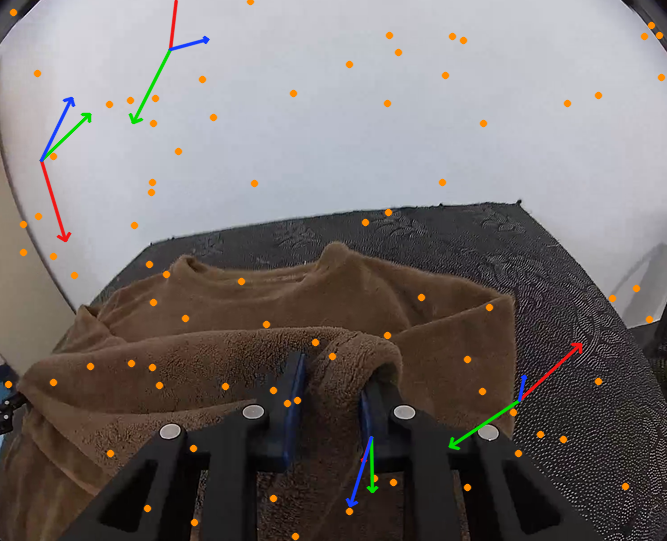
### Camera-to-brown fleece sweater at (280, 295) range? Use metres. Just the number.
0.261

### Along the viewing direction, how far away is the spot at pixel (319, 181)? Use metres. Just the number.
0.414

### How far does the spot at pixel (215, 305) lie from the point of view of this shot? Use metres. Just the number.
0.269

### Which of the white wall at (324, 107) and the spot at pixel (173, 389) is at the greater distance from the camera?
white wall at (324, 107)

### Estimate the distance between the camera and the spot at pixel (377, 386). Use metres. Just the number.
0.089

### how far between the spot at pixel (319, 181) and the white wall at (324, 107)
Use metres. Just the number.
0.118

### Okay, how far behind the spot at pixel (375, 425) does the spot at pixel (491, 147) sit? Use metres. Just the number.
0.261

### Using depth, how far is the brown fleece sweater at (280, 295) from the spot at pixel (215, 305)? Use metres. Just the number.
0.074

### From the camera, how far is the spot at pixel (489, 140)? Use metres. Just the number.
0.326

